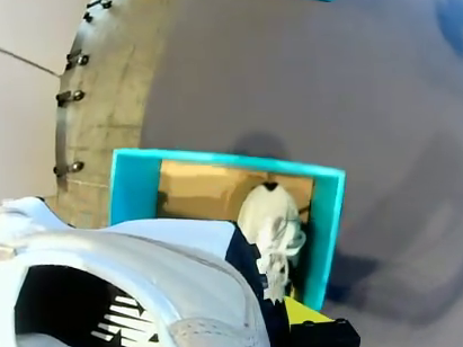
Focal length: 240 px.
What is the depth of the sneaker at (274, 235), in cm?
35.4
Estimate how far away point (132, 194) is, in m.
0.321
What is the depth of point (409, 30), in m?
0.372
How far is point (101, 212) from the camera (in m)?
1.214
